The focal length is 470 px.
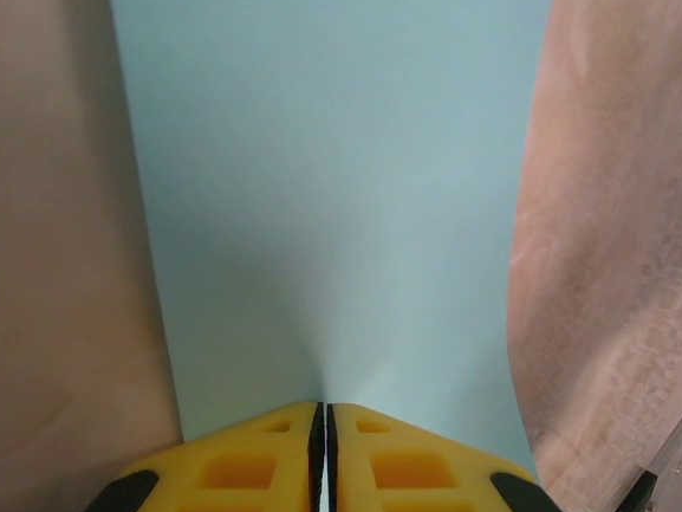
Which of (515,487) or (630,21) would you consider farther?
(630,21)

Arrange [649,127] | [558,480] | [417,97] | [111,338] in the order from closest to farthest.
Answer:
[111,338], [417,97], [649,127], [558,480]

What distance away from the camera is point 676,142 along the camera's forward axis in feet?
0.655

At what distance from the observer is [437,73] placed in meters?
0.088

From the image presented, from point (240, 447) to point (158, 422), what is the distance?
0.043 feet

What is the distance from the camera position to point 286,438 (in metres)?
0.074

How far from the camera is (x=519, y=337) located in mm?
152

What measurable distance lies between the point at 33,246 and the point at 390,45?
6.1 centimetres

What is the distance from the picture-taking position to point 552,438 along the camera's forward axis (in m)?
0.213

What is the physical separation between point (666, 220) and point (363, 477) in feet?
0.746

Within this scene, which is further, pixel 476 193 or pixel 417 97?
pixel 476 193

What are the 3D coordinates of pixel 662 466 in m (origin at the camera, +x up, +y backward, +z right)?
(-0.228, -0.516, 0.348)

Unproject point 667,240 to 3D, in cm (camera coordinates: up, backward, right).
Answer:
(0.8, -24.0, 16.4)

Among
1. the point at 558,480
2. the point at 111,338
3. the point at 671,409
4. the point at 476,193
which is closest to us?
the point at 111,338

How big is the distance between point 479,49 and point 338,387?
74mm

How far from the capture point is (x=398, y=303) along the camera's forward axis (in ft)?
0.333

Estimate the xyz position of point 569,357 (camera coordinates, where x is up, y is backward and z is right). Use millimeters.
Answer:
(-41, -193, 93)

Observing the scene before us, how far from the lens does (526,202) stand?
12.7cm

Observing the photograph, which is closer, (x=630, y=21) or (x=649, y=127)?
(x=630, y=21)

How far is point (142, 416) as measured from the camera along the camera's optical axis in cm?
6.8

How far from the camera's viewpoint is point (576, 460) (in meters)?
0.258

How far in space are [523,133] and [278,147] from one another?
7.2cm

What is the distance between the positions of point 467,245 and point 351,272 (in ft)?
0.126
